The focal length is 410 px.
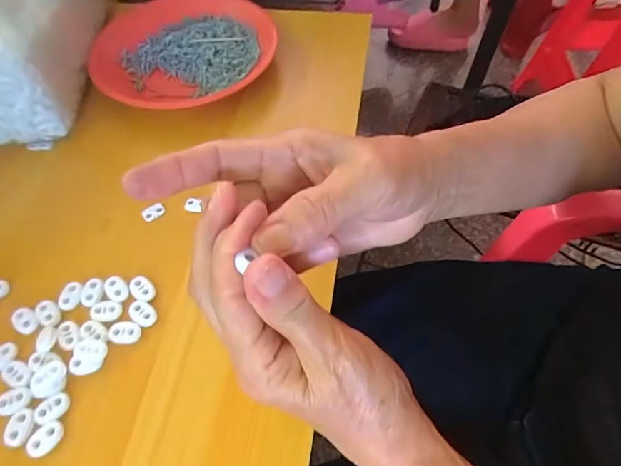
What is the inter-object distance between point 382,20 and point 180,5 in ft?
2.853

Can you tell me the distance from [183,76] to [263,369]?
35.9 centimetres

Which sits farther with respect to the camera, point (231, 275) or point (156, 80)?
point (156, 80)

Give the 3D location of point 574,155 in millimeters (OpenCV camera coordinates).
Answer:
(189, -55, 306)

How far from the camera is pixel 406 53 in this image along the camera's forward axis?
4.208 ft

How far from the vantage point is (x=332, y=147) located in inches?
8.09

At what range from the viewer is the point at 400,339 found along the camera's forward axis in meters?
0.445

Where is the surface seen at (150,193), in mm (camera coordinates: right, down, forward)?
(-76, -19, 190)

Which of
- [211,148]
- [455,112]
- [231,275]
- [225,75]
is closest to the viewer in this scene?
[231,275]

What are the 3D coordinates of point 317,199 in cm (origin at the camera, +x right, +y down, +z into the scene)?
(0.3, -1.5, 18.5)

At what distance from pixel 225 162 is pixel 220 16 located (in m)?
0.362

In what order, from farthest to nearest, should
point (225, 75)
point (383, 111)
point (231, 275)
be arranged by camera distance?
point (383, 111) → point (225, 75) → point (231, 275)

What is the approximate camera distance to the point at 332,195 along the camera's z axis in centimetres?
18.5

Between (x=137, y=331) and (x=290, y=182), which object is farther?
(x=137, y=331)

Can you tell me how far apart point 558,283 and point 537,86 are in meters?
0.911

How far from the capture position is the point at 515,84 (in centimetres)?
115.0

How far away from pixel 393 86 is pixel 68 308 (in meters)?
1.235

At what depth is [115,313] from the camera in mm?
290

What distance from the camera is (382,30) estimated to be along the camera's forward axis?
4.087 ft

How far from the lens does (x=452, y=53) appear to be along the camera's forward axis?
1.298 meters

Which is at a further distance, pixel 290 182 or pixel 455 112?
pixel 455 112

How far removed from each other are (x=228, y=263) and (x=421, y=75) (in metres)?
1.314

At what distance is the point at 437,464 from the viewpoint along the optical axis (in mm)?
198
